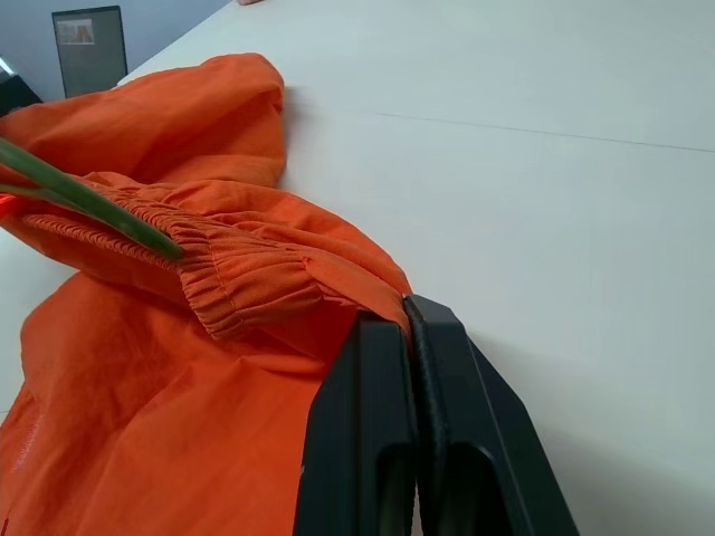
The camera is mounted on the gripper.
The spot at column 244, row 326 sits 101 millimetres from the camera.
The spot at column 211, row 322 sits 102 millimetres from the camera.
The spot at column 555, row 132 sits 269 millimetres from the camera.
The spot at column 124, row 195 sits 153 millimetres from the camera.
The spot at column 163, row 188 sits 180 millimetres from the camera.
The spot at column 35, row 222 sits 148 millimetres from the camera.
